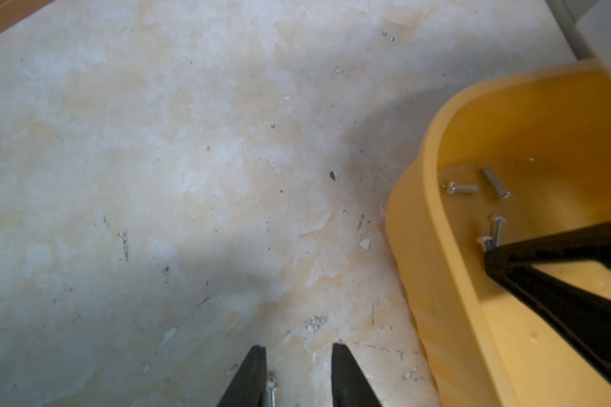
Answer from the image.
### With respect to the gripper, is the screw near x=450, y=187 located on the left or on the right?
Right

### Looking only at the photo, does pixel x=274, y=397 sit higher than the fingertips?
No

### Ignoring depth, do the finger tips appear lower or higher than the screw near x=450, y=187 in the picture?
Lower

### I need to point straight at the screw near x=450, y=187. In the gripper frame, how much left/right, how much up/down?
Right by 3.7 in / up by 1.2 in

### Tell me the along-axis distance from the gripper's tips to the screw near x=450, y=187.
About 3.5 in

